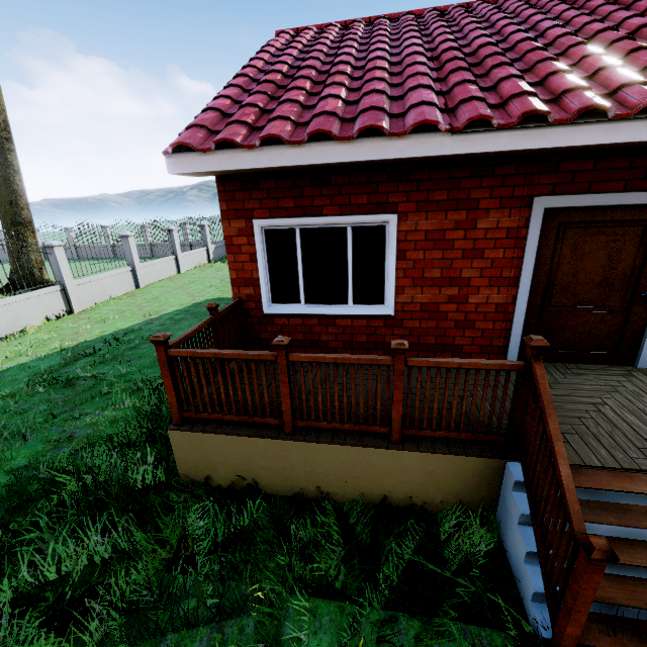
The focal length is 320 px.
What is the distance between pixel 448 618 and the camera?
7.79 feet

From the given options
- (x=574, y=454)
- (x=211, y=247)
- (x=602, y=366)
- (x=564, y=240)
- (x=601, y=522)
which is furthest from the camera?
(x=211, y=247)

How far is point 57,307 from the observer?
34.6 ft

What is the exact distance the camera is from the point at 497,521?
3.19 metres

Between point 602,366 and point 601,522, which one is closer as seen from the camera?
point 601,522

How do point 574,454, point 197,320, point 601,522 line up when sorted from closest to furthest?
point 601,522 → point 574,454 → point 197,320

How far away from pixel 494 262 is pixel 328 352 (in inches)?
106

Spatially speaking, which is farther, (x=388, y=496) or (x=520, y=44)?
(x=520, y=44)

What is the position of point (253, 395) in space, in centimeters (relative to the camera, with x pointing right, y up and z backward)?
(-90, -93, -416)

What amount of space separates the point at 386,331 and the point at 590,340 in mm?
2761

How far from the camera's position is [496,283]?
172 inches

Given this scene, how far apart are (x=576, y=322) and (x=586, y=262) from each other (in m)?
0.82

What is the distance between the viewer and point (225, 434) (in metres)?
3.49

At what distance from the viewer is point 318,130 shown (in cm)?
346

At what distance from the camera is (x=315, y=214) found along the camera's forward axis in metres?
4.46

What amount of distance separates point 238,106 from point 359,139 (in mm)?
2250

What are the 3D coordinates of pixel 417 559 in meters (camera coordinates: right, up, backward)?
(0.83, -2.10, -2.88)

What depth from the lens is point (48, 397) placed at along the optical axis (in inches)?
216

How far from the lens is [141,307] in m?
11.1

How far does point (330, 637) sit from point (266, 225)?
4425 millimetres

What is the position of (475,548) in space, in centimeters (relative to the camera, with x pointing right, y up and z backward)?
(135, -199, -287)

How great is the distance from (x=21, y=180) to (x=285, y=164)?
55.1 feet
